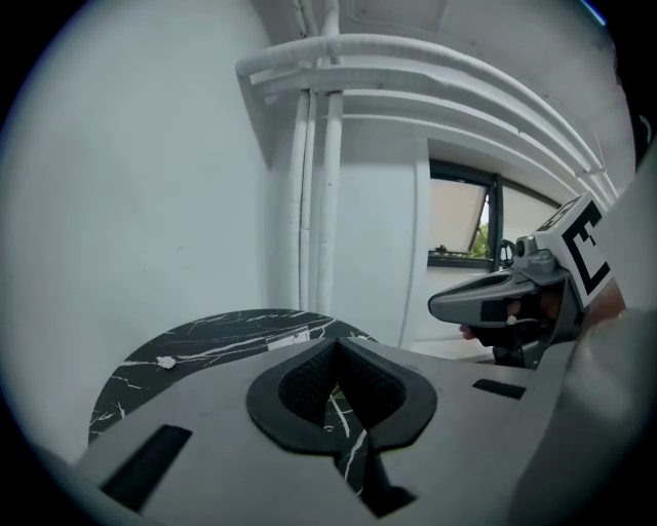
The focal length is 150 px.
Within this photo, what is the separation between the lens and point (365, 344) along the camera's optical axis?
0.09 m

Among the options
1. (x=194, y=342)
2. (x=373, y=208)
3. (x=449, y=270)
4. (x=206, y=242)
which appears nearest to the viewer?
(x=194, y=342)

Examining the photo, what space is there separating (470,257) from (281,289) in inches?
63.35

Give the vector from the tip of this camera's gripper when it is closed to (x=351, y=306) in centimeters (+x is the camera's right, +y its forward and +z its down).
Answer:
(13.3, 89.8, 24.1)

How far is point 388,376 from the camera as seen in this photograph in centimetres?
6.2

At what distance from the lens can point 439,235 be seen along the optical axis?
1.30m

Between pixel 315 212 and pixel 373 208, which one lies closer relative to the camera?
pixel 315 212

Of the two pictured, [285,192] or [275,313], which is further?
[285,192]

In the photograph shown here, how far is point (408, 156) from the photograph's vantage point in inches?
32.11

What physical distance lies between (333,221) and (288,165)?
545 mm

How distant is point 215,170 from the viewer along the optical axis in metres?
0.52

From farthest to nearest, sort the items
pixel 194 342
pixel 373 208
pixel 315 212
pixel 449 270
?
pixel 449 270 > pixel 373 208 > pixel 315 212 > pixel 194 342

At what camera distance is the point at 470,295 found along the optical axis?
0.375ft

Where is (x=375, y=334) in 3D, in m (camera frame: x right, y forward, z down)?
(0.321, 1.032, 0.516)

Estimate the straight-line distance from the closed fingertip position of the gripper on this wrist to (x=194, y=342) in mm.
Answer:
536

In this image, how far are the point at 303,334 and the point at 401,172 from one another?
1.03 meters

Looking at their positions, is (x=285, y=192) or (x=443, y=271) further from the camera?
(x=443, y=271)

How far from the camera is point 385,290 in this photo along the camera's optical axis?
97.0cm

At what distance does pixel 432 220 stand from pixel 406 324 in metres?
0.96

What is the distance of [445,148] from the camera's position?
0.82 metres

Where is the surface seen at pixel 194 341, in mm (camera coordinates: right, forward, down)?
(-427, 362, 248)

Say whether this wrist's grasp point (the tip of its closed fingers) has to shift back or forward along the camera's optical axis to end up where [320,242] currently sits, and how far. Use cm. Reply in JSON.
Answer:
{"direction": "forward", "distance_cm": 66.5}

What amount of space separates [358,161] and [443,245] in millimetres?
1143

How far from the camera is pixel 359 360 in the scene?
0.08 meters

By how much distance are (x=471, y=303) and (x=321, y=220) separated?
717mm

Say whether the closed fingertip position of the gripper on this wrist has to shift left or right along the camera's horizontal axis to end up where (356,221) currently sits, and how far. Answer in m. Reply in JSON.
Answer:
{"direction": "right", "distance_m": 0.152}

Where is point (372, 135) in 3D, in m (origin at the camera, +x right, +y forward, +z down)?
(0.270, 0.819, -0.829)
